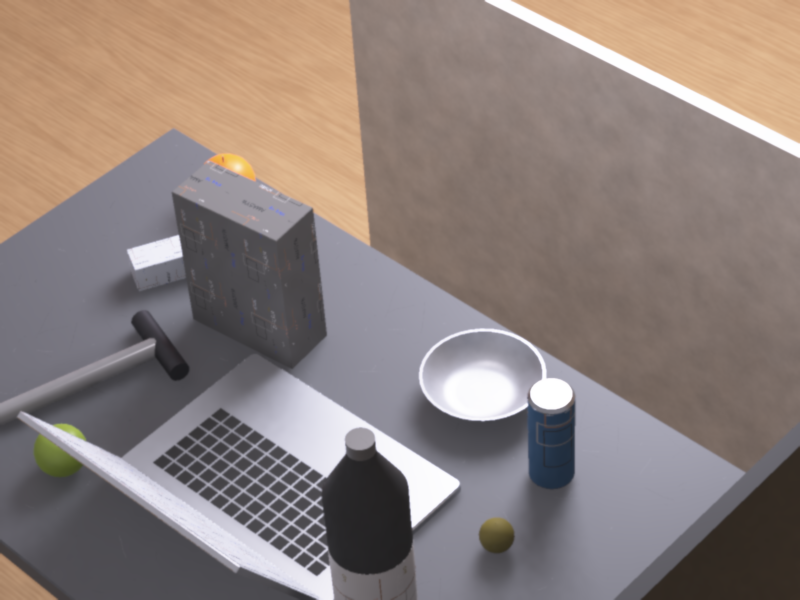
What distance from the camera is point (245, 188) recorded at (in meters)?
2.47

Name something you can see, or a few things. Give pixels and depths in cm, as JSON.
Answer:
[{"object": "box", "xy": [251, 263], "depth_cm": 246.4}, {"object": "laptop", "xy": [253, 474], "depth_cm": 241.5}]

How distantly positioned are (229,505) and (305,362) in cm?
24.8

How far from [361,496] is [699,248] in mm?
919

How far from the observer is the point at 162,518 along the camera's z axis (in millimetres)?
2153

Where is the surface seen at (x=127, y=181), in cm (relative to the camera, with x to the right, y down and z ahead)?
(-36.6, -15.9, 282.1)

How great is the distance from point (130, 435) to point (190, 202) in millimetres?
285

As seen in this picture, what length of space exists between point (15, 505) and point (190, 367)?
0.28 metres

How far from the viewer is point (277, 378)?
8.284 ft

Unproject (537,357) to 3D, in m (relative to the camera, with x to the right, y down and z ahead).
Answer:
(0.163, 0.068, 2.498)

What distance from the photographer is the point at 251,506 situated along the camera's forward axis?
7.811ft

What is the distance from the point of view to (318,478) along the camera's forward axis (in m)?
2.41

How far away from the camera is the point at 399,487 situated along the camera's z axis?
208.0 centimetres

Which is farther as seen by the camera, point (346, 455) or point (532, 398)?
point (532, 398)

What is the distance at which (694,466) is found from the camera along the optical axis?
94.70 inches

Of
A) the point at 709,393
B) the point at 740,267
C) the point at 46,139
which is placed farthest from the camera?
the point at 46,139

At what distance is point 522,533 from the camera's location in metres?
2.35

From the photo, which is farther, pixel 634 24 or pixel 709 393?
pixel 634 24
